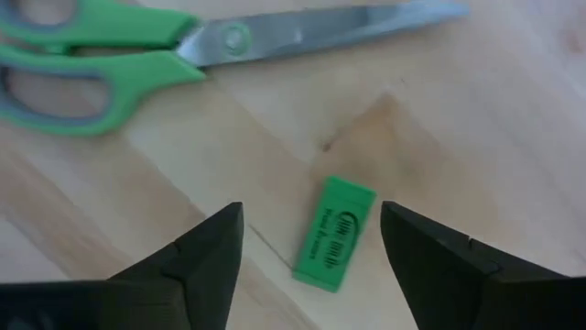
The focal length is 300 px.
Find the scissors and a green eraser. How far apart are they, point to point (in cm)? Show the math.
Scissors: at (120, 55), depth ≈ 12.5 cm
Green eraser: at (334, 233), depth ≈ 12.2 cm
Offset in the image plane ≈ 11.7 cm
Depth offset = 12.5 − 12.2 = 0.3 cm
Distance = √(offset in the image plane² + depth offset²) = √(11.7² + 0.3²) = 11.7 cm
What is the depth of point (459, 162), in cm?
11.4
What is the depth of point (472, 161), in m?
0.113
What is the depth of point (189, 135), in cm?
13.2
